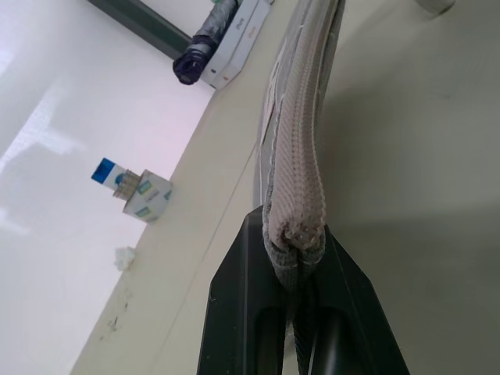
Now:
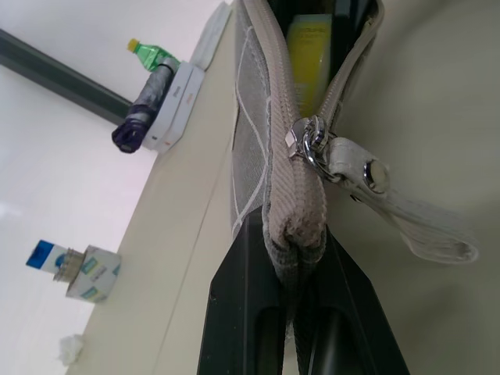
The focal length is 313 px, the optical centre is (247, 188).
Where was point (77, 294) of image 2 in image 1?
[132, 211]
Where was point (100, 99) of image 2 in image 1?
[162, 32]
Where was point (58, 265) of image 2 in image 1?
[118, 182]
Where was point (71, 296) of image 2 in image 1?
[127, 212]
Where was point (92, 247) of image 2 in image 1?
[148, 171]
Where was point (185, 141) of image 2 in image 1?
[244, 75]
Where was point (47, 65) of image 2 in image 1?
out of view
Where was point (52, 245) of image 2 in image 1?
[113, 164]
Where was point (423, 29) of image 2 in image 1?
out of view
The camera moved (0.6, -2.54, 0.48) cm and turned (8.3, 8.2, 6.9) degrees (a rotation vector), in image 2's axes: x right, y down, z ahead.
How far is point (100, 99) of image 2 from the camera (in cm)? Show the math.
Same point in image 1: (162, 32)
Lens distortion: small
Without the rotation = (162, 32) rotated by (-8.3, -8.2, -6.9) degrees = (102, 92)
Disparity in y = 92 - 99 = -7 px, too small to triangulate
Estimated depth ~ 92.1 cm
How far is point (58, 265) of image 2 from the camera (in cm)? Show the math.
Same point in image 1: (118, 182)
Lens distortion: small
Without the rotation = (118, 182) rotated by (-8.3, -8.2, -6.9) degrees = (63, 249)
Disparity in y = 249 - 265 = -16 px
Pixels from centre = 249 - 188 = 61 px
Depth = (focal length * move down - pixels from centre * move ahead) / disparity = (313 * (-2.54) - 61 * 0.48) / (-16) = (-795.02 - 29.28) / (-16) = -824.3 / (-16) = 51.5 cm
